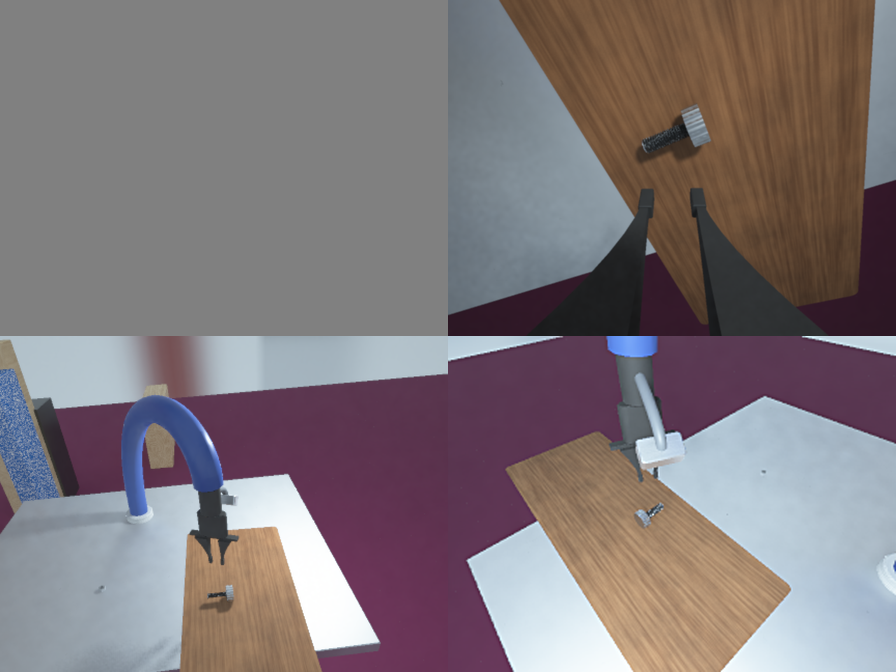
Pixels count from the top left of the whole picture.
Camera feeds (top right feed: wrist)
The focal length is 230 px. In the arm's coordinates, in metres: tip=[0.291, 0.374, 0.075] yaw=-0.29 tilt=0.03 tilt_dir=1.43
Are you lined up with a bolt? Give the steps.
Bolt: at (680, 131)
Where the gripper would land: (671, 133)
Error right in the image ~ 0.009 m
Error up in the image ~ 0.004 m
Image right, in the arm's axes = (cos(yaw), sin(yaw)) = (cos(-0.29), sin(-0.29)) = (0.958, -0.286)
Image up, in the arm's axes = (-sin(yaw), cos(yaw)) = (0.286, 0.958)
Move = error right * image right + error up * image up = 0.009 * (0.958, -0.286) + 0.004 * (0.286, 0.958) = (0.010, 0.001) m
Target = tip + move = (0.291, 0.374) + (0.010, 0.001) = (0.301, 0.375) m
Distance to move = sqrt(0.010**2 + 0.001**2) = 0.010 m
Lined up (within 0.02 m)? 0.010 < 0.02, so yes
